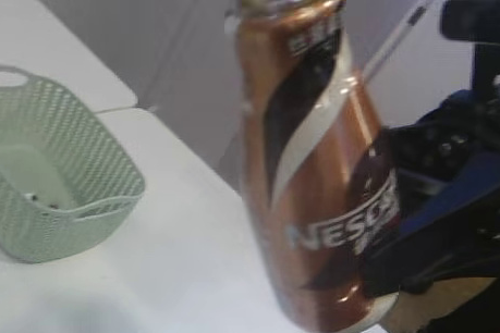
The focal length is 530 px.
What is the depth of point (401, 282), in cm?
20.1
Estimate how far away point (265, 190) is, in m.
0.173
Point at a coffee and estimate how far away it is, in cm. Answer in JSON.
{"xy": [312, 195], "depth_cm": 16.8}
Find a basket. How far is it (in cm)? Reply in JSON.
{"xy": [40, 163], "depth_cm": 67.2}
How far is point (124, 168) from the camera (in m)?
0.613
